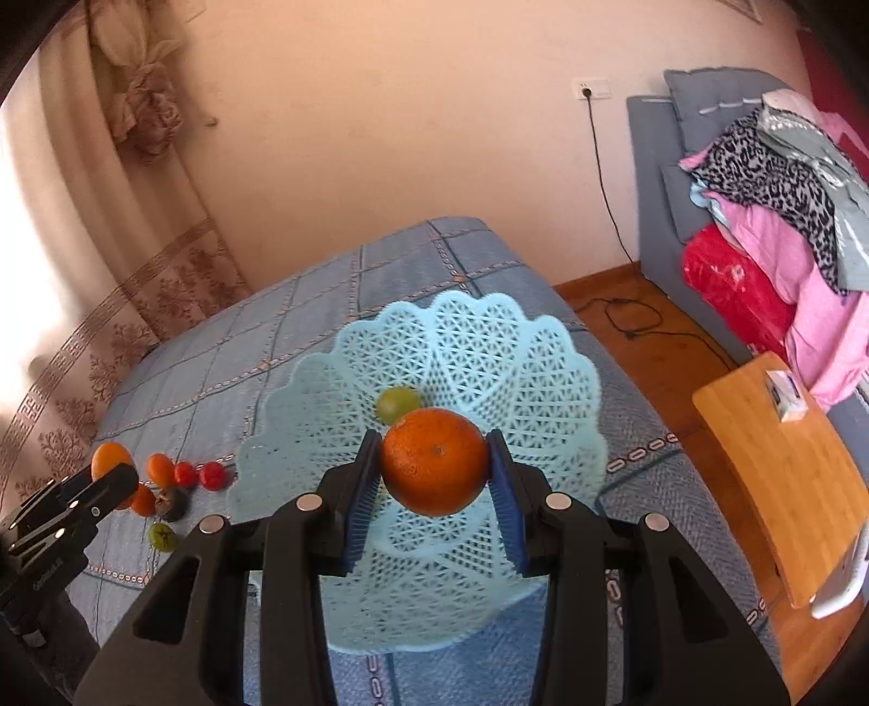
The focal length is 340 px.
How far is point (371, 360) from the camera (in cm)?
20.9
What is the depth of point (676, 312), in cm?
109.5
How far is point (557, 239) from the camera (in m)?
1.188
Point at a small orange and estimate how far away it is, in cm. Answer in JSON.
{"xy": [161, 466], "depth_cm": 23.3}
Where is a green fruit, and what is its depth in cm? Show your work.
Position in the image: (396, 401)
Endpoints: (375, 415), (415, 391)
Size in the image = √((415 - 375)² + (415 - 391)²) = 47 px
Physical size ≈ 2.8 cm
Distance from the camera = focal length · physical size / size in the image = 340 · 2.8 / 47 = 20.3 cm
